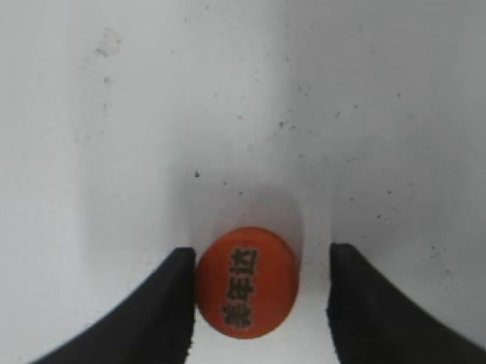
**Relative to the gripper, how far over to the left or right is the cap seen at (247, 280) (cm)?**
left: 0.4

